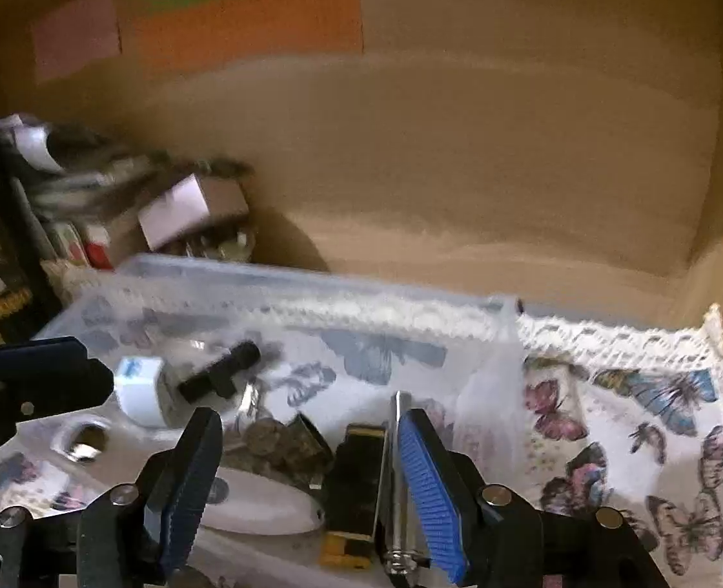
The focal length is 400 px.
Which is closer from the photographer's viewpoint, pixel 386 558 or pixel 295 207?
pixel 386 558

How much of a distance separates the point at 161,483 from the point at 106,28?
0.425m

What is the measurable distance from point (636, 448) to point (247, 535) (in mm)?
238

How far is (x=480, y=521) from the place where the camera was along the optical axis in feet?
0.237

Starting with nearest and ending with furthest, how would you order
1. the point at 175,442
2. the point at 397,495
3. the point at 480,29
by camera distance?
the point at 397,495 < the point at 175,442 < the point at 480,29

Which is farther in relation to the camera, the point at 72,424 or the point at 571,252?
the point at 571,252

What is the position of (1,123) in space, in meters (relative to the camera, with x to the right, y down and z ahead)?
(-0.293, -0.155, 0.210)

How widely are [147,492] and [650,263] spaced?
0.403 m

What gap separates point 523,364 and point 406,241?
151 mm

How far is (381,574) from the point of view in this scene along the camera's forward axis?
0.495ft

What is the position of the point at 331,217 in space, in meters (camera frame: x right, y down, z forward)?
(-0.026, -0.069, 0.358)

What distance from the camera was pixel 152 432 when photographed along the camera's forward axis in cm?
21.3

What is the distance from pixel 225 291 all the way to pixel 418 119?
20.0cm

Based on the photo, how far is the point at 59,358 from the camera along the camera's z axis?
11.6cm

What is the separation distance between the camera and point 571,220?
1.010 feet

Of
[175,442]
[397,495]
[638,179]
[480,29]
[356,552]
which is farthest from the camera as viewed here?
[638,179]

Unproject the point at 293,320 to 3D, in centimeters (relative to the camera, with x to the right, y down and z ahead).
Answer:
(-5.3, 2.0, 30.6)

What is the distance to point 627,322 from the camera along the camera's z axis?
281mm

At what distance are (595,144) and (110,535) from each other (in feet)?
1.187

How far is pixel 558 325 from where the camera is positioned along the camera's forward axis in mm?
287

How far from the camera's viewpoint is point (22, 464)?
0.175 m

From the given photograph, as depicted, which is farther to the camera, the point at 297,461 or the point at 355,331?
the point at 355,331

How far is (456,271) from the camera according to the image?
14.14 inches
